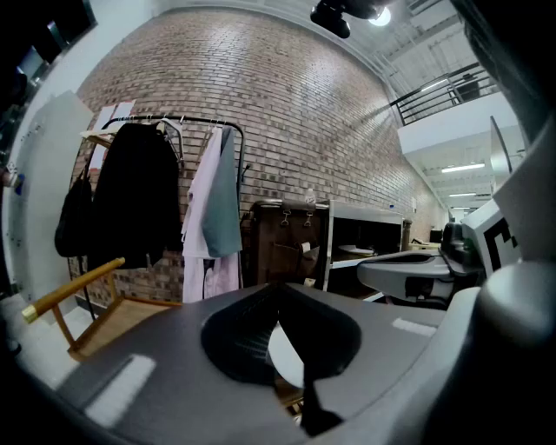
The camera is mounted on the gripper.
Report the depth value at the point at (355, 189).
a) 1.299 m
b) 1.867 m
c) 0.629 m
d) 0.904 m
a) 1.299 m
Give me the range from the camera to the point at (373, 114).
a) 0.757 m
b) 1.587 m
b) 1.587 m
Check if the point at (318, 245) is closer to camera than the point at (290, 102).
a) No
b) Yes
b) Yes
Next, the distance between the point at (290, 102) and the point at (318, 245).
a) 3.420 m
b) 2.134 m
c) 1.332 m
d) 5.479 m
c) 1.332 m
